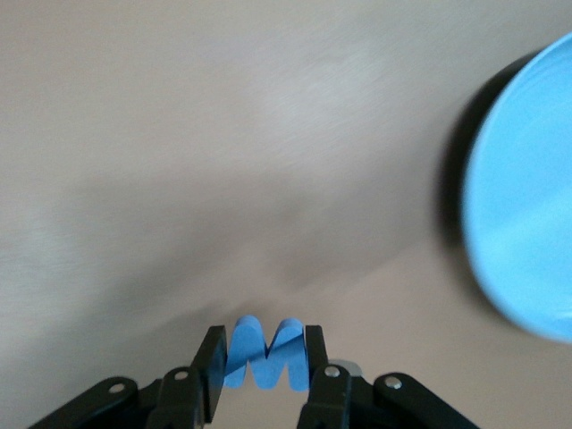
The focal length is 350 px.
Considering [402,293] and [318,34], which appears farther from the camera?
[402,293]

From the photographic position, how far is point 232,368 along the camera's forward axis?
0.148 meters

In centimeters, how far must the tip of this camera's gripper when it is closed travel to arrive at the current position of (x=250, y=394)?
9.2

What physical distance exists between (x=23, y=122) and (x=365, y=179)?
201 millimetres

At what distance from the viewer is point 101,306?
21.1cm

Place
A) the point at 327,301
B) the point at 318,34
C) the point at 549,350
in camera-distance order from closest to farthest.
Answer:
the point at 318,34 → the point at 327,301 → the point at 549,350

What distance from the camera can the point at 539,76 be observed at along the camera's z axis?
0.210 metres

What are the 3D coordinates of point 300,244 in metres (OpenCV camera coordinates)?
(0.008, 0.018, 0.220)

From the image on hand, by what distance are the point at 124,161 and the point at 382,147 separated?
15.6cm

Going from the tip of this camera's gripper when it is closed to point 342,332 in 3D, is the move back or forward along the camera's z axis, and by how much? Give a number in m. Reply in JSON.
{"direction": "forward", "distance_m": 0.068}

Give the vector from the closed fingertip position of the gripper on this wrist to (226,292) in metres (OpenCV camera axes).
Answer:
(-0.028, -0.011, 0.055)

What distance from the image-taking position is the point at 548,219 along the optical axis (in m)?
0.232

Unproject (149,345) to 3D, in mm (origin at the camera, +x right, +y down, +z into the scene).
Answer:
(-88, 82, 219)

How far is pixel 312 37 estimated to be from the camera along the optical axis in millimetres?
202

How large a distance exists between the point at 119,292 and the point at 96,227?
0.042 metres

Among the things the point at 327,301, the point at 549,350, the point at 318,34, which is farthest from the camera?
the point at 549,350

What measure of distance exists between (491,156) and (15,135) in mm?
283

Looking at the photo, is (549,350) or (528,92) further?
(549,350)

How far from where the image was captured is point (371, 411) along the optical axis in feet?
0.340

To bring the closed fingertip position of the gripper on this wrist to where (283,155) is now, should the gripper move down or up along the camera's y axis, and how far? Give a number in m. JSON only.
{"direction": "up", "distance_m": 0.096}

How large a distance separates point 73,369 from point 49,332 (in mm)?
28

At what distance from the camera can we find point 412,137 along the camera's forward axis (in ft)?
0.712

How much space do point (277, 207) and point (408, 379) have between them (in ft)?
0.421

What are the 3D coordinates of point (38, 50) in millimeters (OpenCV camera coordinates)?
(-136, -91, 188)

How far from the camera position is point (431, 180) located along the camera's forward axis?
0.222m

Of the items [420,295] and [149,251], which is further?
[420,295]

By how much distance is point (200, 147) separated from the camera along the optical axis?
0.670 ft
